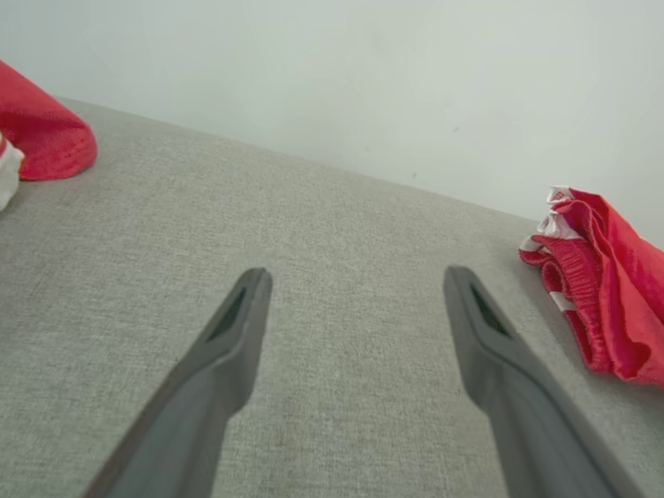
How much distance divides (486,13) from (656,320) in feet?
1.58

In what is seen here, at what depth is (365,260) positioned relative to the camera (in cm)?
27.1

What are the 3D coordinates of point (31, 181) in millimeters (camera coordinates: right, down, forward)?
(-170, -38, 246)

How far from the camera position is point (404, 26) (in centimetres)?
56.6

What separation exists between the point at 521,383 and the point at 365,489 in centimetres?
11.4

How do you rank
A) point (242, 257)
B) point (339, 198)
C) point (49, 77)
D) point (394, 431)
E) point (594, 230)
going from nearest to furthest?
1. point (394, 431)
2. point (242, 257)
3. point (594, 230)
4. point (339, 198)
5. point (49, 77)

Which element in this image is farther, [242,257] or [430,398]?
[242,257]

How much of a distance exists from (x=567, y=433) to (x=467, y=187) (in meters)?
0.68

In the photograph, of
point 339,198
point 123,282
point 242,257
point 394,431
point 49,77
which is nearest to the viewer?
point 394,431

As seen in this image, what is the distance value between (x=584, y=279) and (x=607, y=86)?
1.720 feet

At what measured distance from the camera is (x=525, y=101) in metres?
0.63

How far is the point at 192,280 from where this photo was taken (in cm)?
21.6

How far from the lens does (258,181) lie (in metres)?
0.32

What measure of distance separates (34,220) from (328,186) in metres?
0.20

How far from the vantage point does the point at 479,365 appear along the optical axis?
78 millimetres

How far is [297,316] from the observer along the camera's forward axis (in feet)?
0.71

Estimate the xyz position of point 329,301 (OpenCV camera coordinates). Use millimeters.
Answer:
(-1, 28, 230)

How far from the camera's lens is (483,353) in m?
0.08

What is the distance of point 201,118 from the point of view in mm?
607

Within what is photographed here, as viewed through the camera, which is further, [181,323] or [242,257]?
[242,257]

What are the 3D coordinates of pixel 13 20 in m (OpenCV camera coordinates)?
(-0.395, -0.284, 0.529)

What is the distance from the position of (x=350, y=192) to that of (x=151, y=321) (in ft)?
0.66
